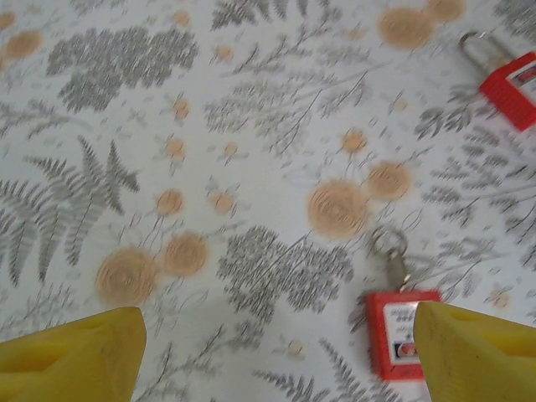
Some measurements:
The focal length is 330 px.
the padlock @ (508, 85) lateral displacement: 16.4 cm to the right
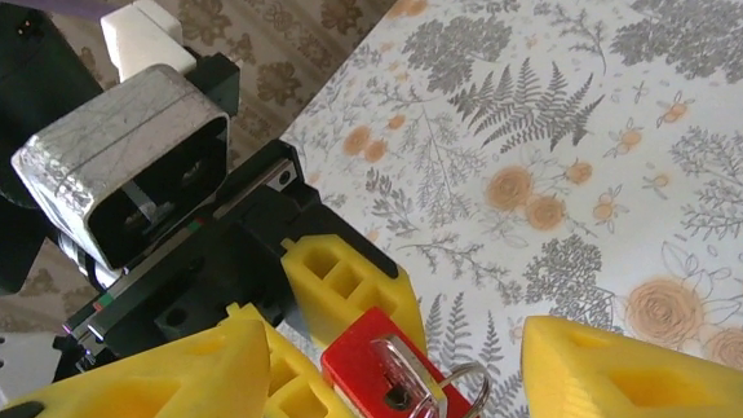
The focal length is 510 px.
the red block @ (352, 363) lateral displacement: 1.0 cm to the left
